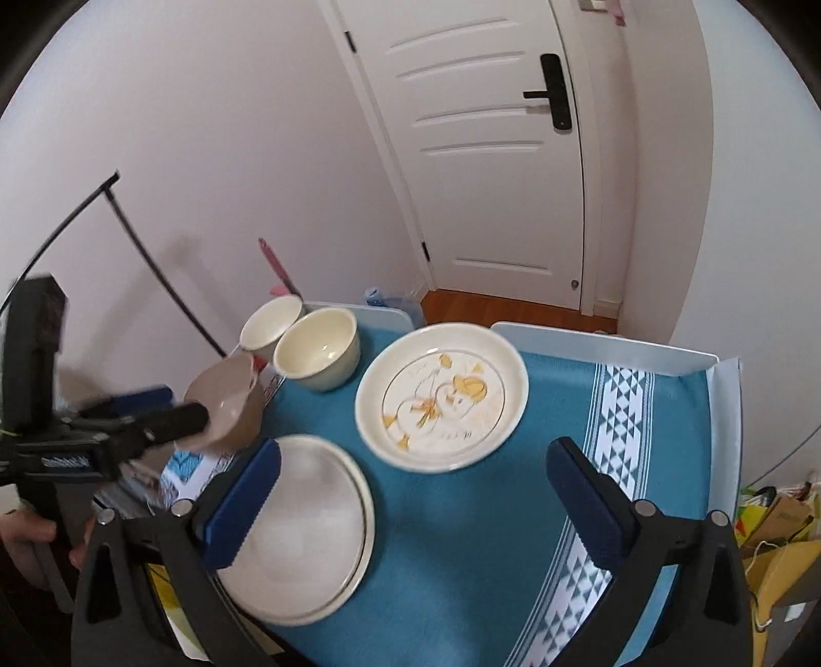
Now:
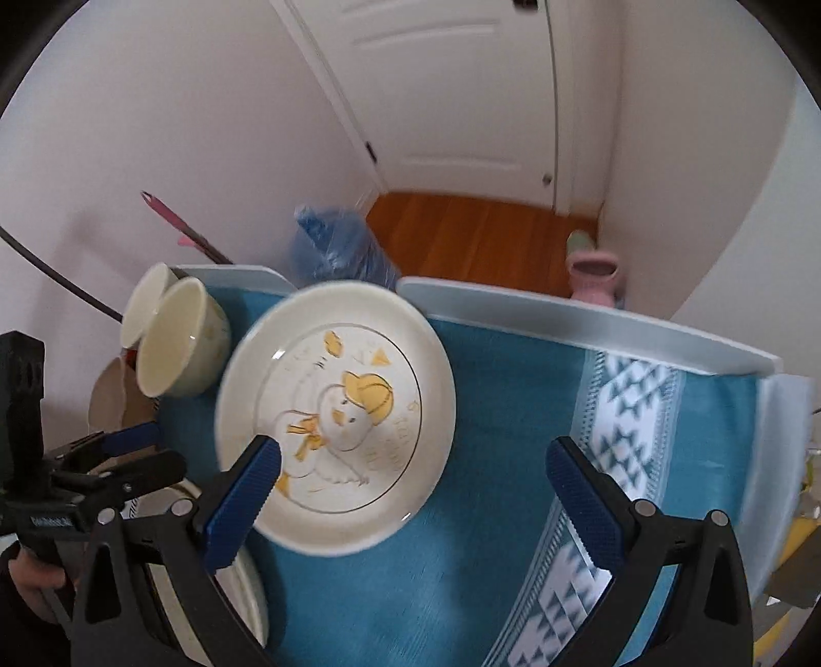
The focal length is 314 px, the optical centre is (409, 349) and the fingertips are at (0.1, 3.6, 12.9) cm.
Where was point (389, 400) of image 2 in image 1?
[484, 390]
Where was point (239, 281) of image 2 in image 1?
[366, 318]
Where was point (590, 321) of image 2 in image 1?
[602, 345]
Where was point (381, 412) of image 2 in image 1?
[479, 397]
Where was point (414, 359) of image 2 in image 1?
[501, 369]
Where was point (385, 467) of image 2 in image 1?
[480, 427]
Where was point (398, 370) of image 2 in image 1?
[489, 375]
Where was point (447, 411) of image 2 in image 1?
[521, 395]
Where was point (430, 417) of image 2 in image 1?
[510, 399]
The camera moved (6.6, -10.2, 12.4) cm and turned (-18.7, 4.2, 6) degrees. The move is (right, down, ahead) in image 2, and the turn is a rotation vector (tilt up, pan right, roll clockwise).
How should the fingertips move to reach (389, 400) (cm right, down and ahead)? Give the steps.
Same point in image 1: (484, 390)
Lens distortion: small
Corrected for the turn = (484, 390) rotated by (18.7, -4.2, -6) degrees = (459, 280)
Parallax in y = 280 - 400 = -120 px
Pixels from centre = 280 - 349 = -69 px
Depth = (focal length * move down - pixels from centre * move ahead) / parallax = (314 * (-10.2) - (-69) * 12.4) / (-120) = (-3202.8 - (-855.6)) / (-120) = -2347.2 / (-120) = 19.6 cm
Right of the camera = (x - centre x) * depth / focal length = (389 - 409) * 19.6 / 314 = -1.2 cm
Down from the camera = (y - centre y) * depth / focal length = (400 - 349) * 19.6 / 314 = 3.2 cm
From the fingertips = (right, down, depth) - fingertips = (-1.2, 3.2, 19.6) - (0.1, 3.6, 12.9) = (-1.3, -0.4, 6.7) cm
Would the fingertips close on that exact spot? no
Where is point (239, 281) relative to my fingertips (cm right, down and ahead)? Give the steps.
Same point in image 1: (366, 318)
Lens distortion: too large to triangulate
Depth ~ 27.6 cm
Right of the camera ~ -17.0 cm
Down from the camera ~ -6.7 cm
From the fingertips = (right, down, depth) - fingertips = (-17.0, -6.7, 27.6) - (0.1, 3.6, 12.9) = (-17.1, -10.3, 14.7) cm
Would the fingertips close on that exact spot? no
